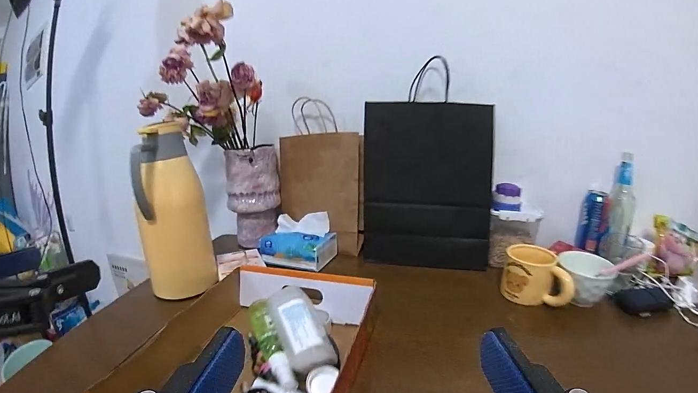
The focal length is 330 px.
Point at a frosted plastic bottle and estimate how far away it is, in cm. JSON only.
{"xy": [301, 332], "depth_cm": 30.6}
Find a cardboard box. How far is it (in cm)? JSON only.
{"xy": [191, 327], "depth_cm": 37.9}
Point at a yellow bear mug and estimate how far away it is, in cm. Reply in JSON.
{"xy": [532, 267], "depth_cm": 46.5}
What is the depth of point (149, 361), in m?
0.30
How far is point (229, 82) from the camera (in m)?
0.55
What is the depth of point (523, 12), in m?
0.52
